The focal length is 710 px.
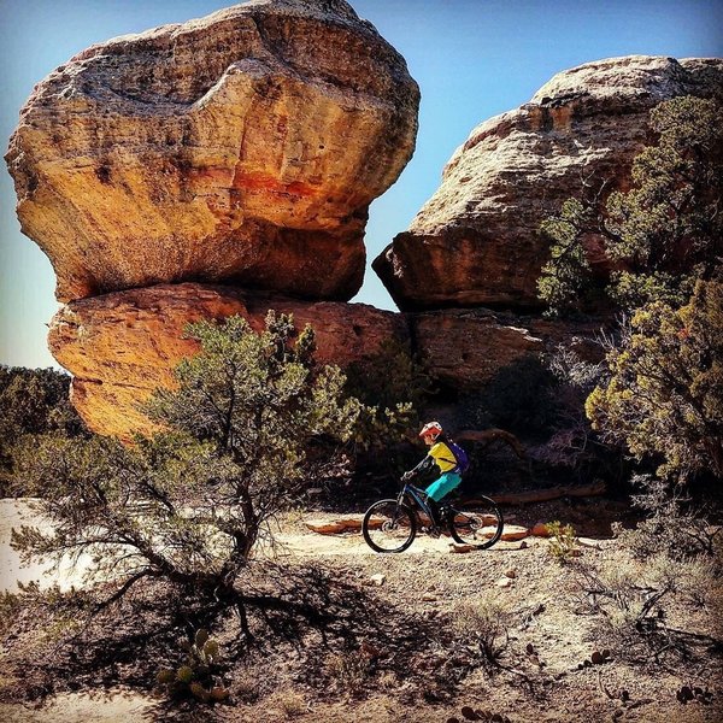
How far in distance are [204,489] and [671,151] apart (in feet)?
36.8

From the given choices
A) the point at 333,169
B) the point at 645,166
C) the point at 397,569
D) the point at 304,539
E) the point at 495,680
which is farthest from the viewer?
the point at 333,169

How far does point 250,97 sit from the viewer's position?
52.3 feet

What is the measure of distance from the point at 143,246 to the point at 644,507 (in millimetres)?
12733

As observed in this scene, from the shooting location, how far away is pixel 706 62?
19.5 m

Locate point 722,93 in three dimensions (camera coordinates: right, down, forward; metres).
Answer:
(8.27, -6.15, 16.33)

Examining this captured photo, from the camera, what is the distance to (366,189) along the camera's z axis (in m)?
18.4

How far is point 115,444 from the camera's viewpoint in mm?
9578

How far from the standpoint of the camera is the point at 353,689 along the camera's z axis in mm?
7496

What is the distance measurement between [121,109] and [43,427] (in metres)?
12.3

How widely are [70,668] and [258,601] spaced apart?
2328 mm

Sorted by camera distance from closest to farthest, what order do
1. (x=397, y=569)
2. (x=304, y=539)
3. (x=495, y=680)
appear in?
1. (x=495, y=680)
2. (x=397, y=569)
3. (x=304, y=539)

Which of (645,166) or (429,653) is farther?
(645,166)

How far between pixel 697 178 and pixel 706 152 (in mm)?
604

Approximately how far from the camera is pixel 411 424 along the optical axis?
1462 centimetres

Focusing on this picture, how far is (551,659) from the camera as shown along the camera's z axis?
24.9 ft

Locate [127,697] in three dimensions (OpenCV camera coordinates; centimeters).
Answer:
(-254, 364, 773)

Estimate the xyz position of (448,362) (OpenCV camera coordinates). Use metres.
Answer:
(2.21, 0.02, 18.00)

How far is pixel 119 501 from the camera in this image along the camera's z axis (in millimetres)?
8992

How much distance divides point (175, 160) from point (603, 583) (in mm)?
12854

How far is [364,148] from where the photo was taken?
693 inches

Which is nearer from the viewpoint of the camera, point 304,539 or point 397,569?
point 397,569

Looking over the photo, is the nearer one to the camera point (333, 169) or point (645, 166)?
point (645, 166)
